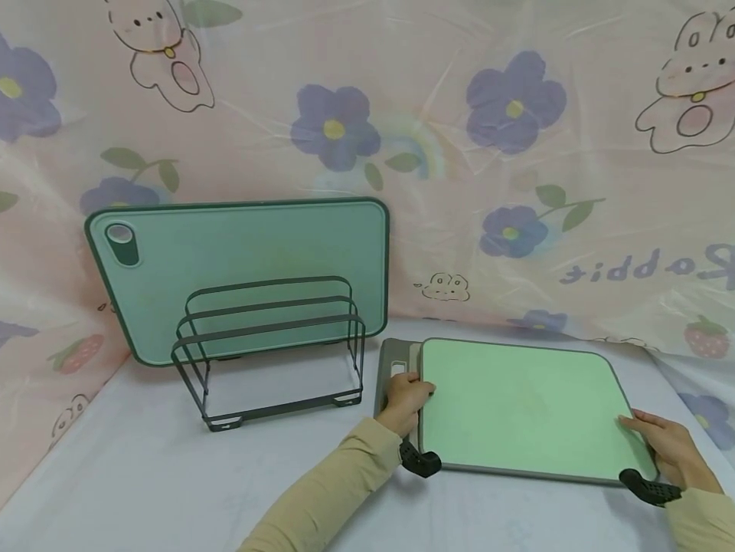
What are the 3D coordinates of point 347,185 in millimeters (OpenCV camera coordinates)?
(-29, -147, 525)

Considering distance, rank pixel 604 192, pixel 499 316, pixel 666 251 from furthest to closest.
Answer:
pixel 499 316 → pixel 666 251 → pixel 604 192

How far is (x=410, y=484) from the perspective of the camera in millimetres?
495

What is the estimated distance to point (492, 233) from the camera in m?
0.544

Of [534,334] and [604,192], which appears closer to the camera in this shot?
[604,192]

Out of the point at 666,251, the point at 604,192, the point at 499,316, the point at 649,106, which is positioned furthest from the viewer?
the point at 499,316

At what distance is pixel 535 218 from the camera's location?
20.49 inches

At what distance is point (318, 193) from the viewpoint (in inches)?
20.96

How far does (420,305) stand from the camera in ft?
2.368

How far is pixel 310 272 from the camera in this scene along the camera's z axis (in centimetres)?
56.4

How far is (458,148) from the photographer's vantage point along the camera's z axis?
45.7 centimetres

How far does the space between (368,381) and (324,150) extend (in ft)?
1.388

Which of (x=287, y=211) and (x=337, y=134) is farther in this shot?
(x=287, y=211)

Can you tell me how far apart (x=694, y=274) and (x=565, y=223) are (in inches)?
9.38

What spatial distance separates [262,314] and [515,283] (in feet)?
1.494

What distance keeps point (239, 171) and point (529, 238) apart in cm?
44.7

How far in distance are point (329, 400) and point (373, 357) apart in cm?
13.2

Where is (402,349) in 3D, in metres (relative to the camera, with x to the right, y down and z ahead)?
(0.069, 0.158, 0.686)

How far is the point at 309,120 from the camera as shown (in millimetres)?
456

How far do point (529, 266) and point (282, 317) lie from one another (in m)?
0.445

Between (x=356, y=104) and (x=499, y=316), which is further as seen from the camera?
(x=499, y=316)

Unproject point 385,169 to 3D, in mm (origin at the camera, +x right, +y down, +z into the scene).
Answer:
(26, -164, 498)

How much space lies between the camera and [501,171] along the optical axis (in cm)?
47.0
